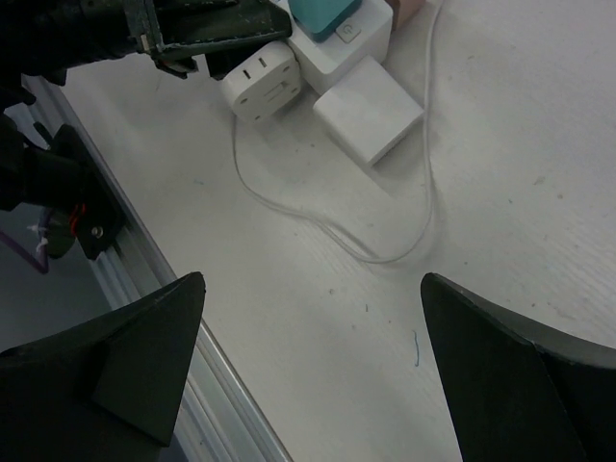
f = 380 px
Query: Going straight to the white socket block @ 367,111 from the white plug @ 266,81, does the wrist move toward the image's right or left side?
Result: Right.
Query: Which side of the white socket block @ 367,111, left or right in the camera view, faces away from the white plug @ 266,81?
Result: Right.
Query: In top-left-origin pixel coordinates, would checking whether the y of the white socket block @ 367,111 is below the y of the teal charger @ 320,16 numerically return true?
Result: No.
